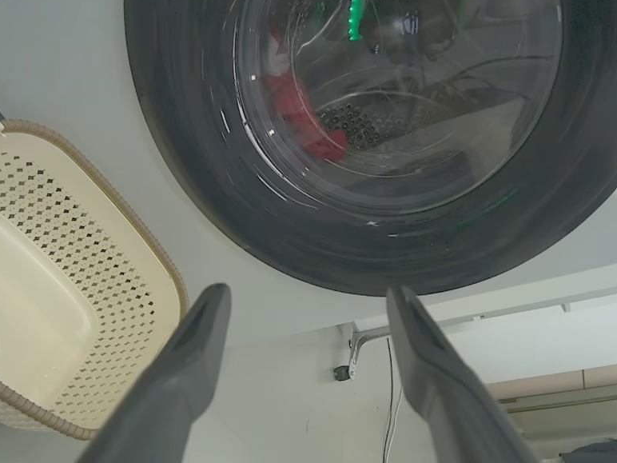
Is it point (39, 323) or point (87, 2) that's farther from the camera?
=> point (39, 323)
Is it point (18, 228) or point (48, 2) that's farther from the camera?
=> point (18, 228)
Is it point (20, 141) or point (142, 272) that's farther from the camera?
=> point (142, 272)
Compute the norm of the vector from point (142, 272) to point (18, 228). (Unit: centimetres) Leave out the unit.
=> 14.5
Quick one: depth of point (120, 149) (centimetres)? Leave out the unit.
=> 43.2
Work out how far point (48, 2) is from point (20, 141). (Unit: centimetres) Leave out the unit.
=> 13.2
